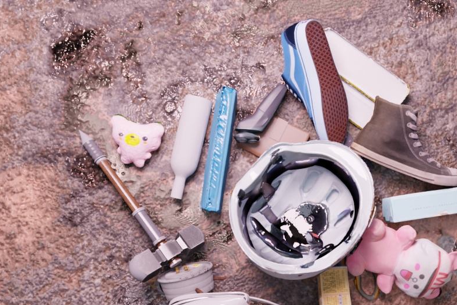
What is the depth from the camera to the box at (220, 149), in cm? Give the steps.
Opposite edges: (228, 87), (210, 211)
True size across the line of sight ≈ 23.7 cm
Size in pixels = √((228 − 210)² + (211 − 87)²) = 125 px
Focal length ≈ 540 px
Distance = focal length × true size / size in pixels = 540 × 23.7 / 125 = 102.4 cm
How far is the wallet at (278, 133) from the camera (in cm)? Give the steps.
Opposite edges: (238, 146), (297, 127)
True size across the line of sight ≈ 12.3 cm
Size in pixels = √((297 − 238)² + (146 − 127)²) = 62 px
Distance = focal length × true size / size in pixels = 540 × 12.3 / 62 = 107.1 cm
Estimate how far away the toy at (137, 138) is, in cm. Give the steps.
Opposite edges: (112, 132), (164, 132)
True size across the line of sight ≈ 10.0 cm
Size in pixels = 164 − 112 = 52 px
Distance = focal length × true size / size in pixels = 540 × 10.0 / 52 = 103.8 cm
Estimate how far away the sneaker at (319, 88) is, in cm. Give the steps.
Opposite edges: (297, 22), (338, 142)
True size across the line of sight ≈ 24.4 cm
Size in pixels = √((338 − 297)² + (142 − 22)²) = 127 px
Distance = focal length × true size / size in pixels = 540 × 24.4 / 127 = 103.7 cm
